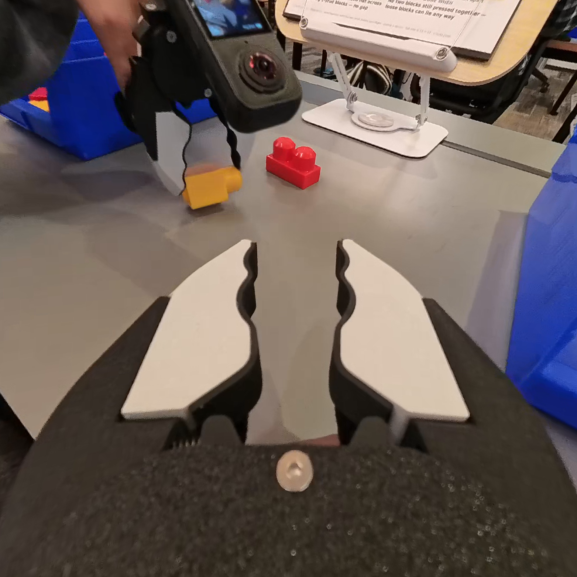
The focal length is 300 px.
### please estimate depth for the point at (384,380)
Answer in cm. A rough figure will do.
The camera is 7 centimeters from the point at (384,380).

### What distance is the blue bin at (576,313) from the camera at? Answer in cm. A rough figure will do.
Its depth is about 13 centimeters.

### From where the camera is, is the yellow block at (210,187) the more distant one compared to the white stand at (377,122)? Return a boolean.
False

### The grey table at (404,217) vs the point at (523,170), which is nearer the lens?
That would be the grey table at (404,217).

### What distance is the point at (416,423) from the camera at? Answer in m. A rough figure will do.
Depth: 0.06 meters.

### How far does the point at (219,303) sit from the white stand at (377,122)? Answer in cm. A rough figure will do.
roughly 51 centimeters

